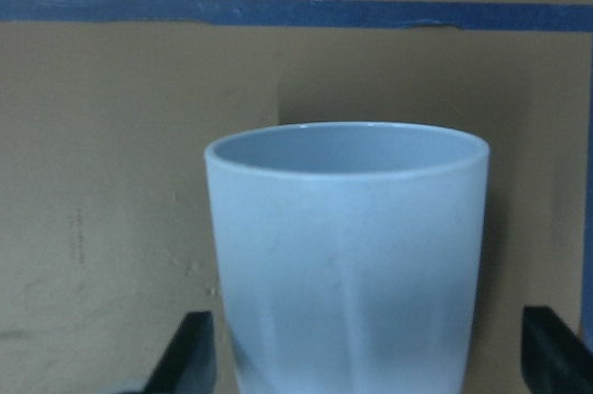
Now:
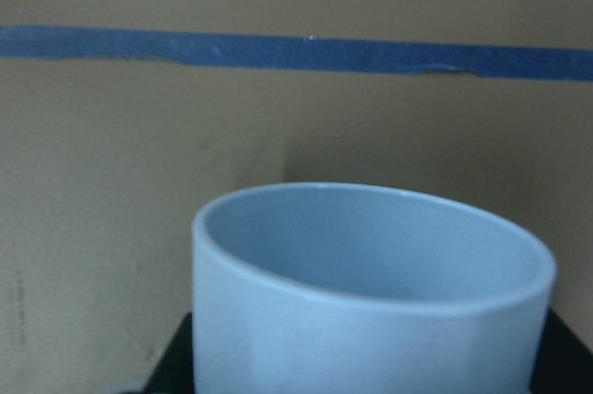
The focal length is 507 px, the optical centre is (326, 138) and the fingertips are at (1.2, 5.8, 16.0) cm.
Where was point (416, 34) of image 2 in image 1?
out of view
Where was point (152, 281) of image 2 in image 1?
[188, 207]
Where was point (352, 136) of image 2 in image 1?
[354, 82]
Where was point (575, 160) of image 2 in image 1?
[543, 99]
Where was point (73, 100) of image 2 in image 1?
[119, 57]
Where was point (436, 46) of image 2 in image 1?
[423, 4]
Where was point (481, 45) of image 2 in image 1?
[461, 2]
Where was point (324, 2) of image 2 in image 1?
out of view
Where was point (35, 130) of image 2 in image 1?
[87, 82]
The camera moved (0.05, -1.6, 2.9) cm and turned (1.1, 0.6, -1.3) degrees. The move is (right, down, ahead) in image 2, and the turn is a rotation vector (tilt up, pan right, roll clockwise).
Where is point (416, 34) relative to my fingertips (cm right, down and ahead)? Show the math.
Same point in image 1: out of view, so can't triangulate
Estimated depth ≈ 15.7 cm
Right of the camera = (x - centre x) * depth / focal length = (416 - 326) * 15.7 / 507 = 2.8 cm
Down from the camera = (y - centre y) * depth / focal length = (34 - 138) * 15.7 / 507 = -3.2 cm
Offset = (right, down, depth) - fingertips = (2.8, -3.2, 15.7) - (1.2, 5.8, 16.0) = (1.6, -9.0, -0.3) cm
Would the fingertips close on that exact spot? no
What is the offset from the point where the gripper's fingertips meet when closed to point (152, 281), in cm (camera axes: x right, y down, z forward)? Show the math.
Same point in image 1: (188, 207)
Lens distortion: small
With the camera's turn undone = (188, 207) rotated by (-1.1, -0.6, 1.3) degrees = (180, 214)
Shift in y = 214 - 281 = -67 px
Pixels from centre = 214 - 138 = 76 px
Depth = (focal length * move down - pixels from centre * move ahead) / shift = (507 * (-1.6) - 76 * 2.9) / (-67) = (-811.2 - 220.4) / (-67) = -1031.6 / (-67) = 15.4 cm
Right of the camera = (x - centre x) * depth / focal length = (152 - 326) * 15.4 / 507 = -5.3 cm
Down from the camera = (y - centre y) * depth / focal length = (281 - 138) * 15.4 / 507 = 4.3 cm
Offset = (right, down, depth) - fingertips = (-5.3, 4.3, 15.4) - (1.2, 5.8, 16.0) = (-6.5, -1.5, -0.6) cm
Would the fingertips close on that exact spot? no
